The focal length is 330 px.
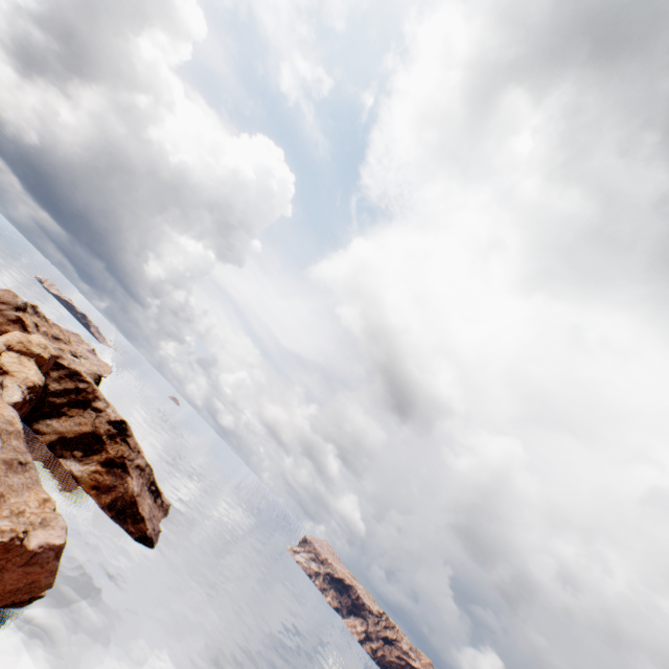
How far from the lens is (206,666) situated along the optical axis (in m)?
44.1

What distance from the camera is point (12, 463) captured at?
2920 centimetres

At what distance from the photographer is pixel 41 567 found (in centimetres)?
2517

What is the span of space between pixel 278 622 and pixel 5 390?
252 ft

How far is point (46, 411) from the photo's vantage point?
184 ft

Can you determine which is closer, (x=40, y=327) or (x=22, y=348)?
(x=22, y=348)

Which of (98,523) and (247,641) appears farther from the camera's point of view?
(247,641)

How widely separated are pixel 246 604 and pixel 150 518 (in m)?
32.1

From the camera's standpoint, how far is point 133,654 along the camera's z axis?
1395 inches

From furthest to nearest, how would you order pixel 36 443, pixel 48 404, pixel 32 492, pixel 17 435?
1. pixel 48 404
2. pixel 36 443
3. pixel 17 435
4. pixel 32 492

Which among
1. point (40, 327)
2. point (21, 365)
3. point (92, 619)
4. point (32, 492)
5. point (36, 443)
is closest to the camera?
point (32, 492)

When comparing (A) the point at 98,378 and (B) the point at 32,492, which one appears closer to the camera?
(B) the point at 32,492

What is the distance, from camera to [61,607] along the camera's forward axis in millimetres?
32531

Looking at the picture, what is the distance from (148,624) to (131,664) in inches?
292

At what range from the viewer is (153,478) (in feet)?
220

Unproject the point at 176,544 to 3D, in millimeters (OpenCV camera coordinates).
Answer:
(-31158, 41236, 65812)

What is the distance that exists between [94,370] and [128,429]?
15.1 meters

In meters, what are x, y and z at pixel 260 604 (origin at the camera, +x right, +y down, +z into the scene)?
(-17.36, 63.67, 78.81)

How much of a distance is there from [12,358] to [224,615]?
54689 mm

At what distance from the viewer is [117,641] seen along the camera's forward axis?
1382 inches

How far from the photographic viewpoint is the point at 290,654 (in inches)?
2761

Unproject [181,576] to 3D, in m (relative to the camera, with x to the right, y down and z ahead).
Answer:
(-26.28, 41.53, 57.41)

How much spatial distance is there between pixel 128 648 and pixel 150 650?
3609 mm
